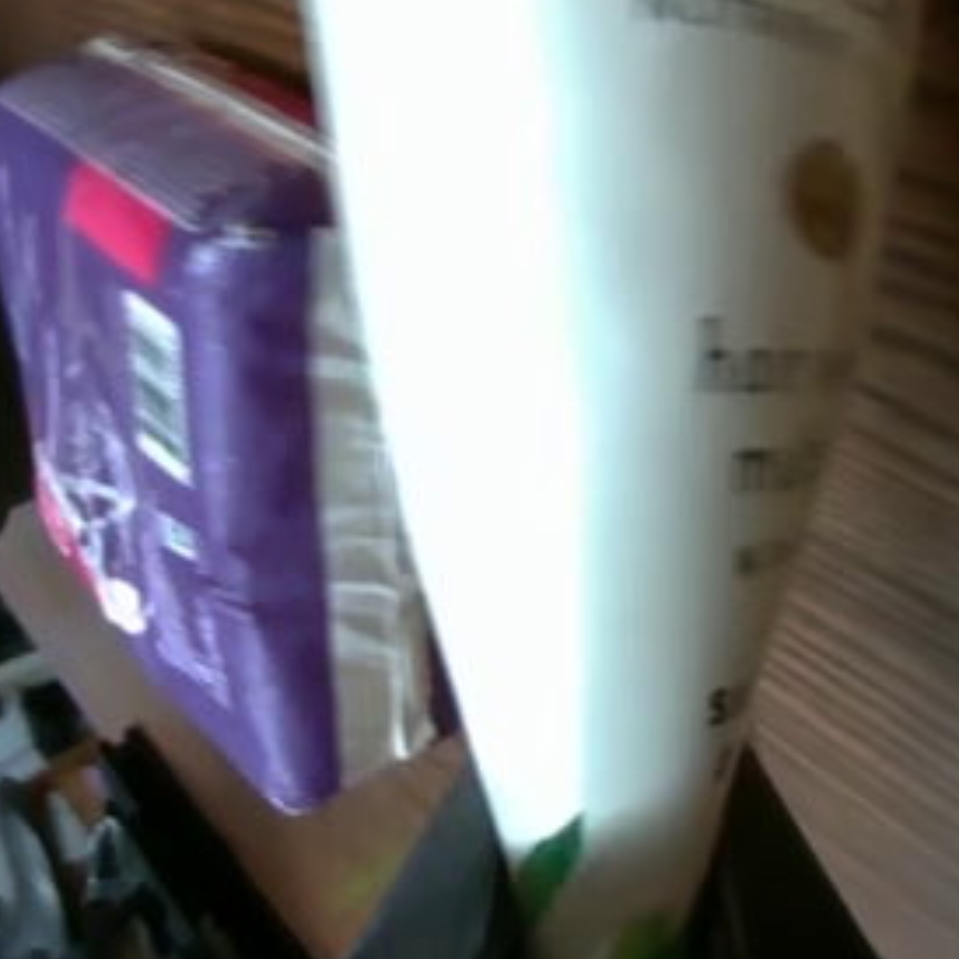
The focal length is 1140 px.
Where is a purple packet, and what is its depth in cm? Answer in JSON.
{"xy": [148, 169], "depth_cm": 19.6}
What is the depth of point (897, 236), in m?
0.142
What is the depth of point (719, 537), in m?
0.075
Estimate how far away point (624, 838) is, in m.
0.075
